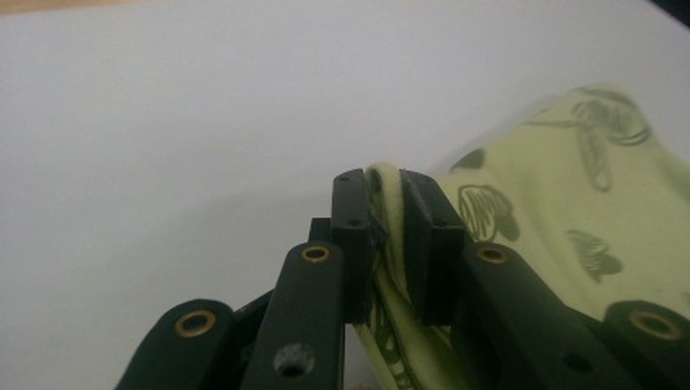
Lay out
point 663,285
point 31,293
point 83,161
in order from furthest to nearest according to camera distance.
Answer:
point 663,285
point 83,161
point 31,293

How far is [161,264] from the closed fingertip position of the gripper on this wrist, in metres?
0.093

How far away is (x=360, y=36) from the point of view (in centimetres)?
26.4

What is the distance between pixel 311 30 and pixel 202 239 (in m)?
0.178

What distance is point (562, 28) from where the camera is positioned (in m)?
0.347

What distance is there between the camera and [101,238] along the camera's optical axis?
14.2cm

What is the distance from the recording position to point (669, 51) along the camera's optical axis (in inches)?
14.52

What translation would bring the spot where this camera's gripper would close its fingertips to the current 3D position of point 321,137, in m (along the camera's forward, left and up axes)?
(0.087, 0.023, 0.035)

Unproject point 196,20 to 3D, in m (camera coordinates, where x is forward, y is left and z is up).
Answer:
(0.233, 0.099, 0.116)

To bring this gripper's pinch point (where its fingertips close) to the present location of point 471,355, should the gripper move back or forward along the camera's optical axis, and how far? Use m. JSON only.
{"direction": "back", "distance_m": 0.041}

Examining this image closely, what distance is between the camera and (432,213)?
86mm

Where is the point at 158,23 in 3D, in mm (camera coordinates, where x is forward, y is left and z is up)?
(224, 119, 110)

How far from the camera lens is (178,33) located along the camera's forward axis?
0.223m

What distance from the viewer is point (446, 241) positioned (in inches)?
3.15

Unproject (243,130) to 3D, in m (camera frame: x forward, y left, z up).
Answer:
(0.190, 0.055, 0.035)

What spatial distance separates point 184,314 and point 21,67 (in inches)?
8.02

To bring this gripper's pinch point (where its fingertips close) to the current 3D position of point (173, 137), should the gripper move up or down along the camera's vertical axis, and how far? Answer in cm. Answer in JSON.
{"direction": "up", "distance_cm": 3.1}

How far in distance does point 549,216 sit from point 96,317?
22.0 centimetres

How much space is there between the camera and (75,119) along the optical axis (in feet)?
0.559

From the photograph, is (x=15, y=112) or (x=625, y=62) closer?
(x=15, y=112)

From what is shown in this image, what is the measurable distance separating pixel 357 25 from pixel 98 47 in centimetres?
17.3

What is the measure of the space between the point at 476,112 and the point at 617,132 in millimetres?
105

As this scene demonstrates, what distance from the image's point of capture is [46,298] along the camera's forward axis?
4.98 inches

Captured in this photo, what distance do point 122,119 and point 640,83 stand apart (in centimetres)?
41.0

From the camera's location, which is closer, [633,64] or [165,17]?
[165,17]

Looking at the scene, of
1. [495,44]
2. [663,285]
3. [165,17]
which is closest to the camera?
[663,285]

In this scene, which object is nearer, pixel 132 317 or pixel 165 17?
pixel 132 317
